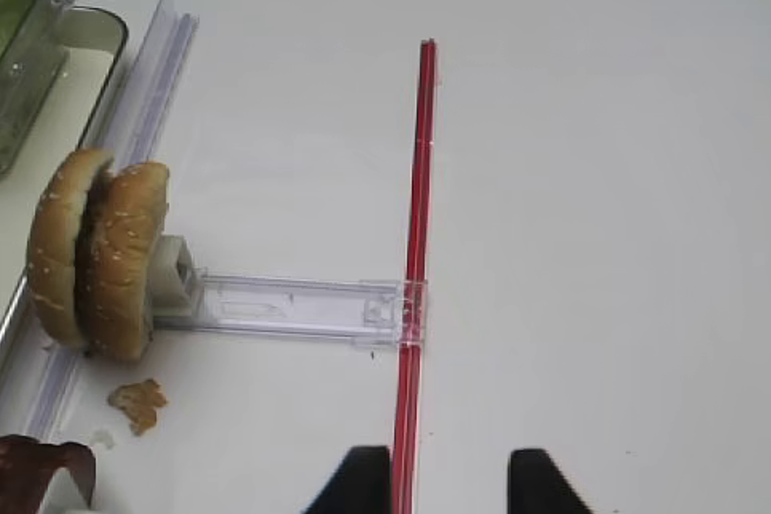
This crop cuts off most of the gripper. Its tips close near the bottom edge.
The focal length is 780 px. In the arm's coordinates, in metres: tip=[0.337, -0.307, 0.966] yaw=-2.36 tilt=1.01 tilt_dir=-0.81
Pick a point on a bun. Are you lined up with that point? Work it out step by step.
Bun: at (61, 206)
Going straight down, the gripper lands: below the picture
Gap right in the picture ≈ -0.150 m
Gap up in the picture ≈ 0.168 m
Picture right, in the arm's axes = (cos(yaw), sin(yaw)) = (cos(-2.36), sin(-2.36)) = (-0.710, -0.704)
Picture up, in the arm's axes = (-sin(yaw), cos(yaw)) = (0.704, -0.710)
Move = gap right · picture right + gap up · picture up = -0.150 · (-0.710, -0.704) + 0.168 · (0.704, -0.710) = (0.225, -0.014) m
New position = tip + move = (0.337, -0.307) + (0.225, -0.014) = (0.562, -0.321) m
Distance to move = √(0.225² + (-0.014)²) = 0.225 m
Lined up (within 0.02 m)? 0.225 ≥ 0.02, so no
